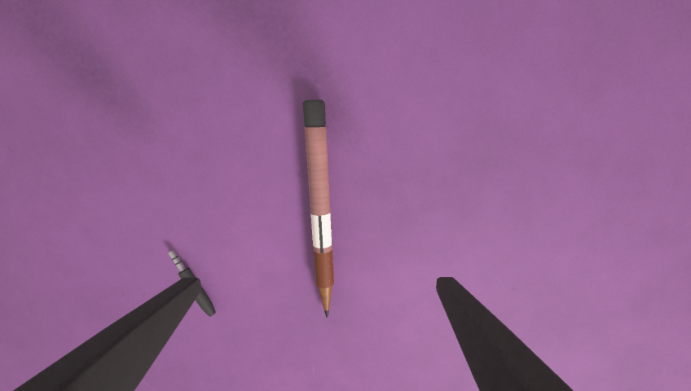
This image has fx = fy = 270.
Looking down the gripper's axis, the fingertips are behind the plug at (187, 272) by 49mm.
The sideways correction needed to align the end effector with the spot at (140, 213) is 106mm to the left.
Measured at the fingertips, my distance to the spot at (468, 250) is 93mm.
